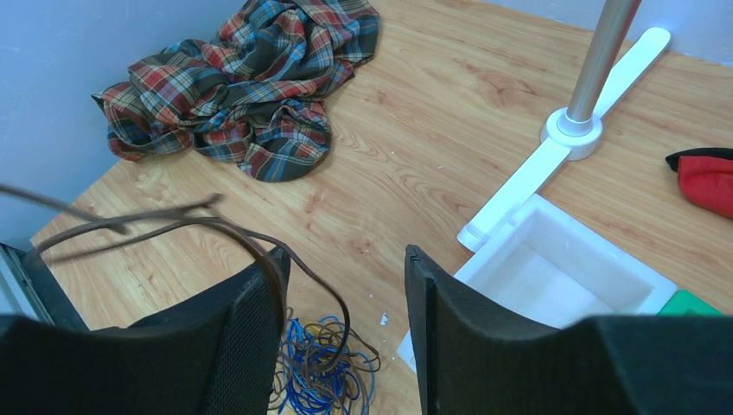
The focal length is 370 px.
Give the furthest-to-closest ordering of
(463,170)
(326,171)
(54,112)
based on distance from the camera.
1. (54,112)
2. (326,171)
3. (463,170)

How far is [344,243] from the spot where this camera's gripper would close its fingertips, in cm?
27.8

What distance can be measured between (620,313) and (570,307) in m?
0.039

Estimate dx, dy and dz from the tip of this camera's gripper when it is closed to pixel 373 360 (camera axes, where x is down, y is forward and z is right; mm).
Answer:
(130, 209, 16)

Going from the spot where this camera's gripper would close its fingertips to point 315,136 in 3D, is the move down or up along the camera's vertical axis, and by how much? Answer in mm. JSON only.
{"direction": "up", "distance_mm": 111}

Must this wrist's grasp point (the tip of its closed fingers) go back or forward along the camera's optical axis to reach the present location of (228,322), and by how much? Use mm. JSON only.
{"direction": "back", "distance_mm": 71}

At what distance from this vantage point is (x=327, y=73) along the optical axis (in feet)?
1.669

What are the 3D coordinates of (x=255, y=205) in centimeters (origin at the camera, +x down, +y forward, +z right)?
(0.0, 47.7, -13.8)

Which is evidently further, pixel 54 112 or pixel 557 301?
pixel 54 112

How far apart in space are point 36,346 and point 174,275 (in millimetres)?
467

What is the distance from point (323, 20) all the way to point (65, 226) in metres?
0.475

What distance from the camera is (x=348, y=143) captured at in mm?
494

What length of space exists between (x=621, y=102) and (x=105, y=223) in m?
0.684

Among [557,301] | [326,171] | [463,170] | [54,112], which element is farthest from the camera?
[54,112]

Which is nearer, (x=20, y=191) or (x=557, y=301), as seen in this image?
(x=557, y=301)

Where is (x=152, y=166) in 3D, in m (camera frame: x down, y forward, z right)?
(-0.058, 0.551, -0.314)

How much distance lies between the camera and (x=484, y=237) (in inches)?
14.60

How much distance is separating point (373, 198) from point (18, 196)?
514mm

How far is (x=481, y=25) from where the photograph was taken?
0.551 m

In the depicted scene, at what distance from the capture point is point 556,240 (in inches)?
12.90

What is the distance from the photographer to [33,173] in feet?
1.749

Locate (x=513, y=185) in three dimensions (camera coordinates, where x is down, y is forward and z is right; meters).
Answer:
(-0.021, 0.394, 0.160)

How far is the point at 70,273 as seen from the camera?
48.7cm

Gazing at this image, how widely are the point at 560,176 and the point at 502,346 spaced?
1.370 feet

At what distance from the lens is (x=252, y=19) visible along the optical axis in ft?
1.697

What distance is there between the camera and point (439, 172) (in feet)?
1.460

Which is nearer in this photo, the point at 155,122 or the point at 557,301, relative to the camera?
the point at 557,301
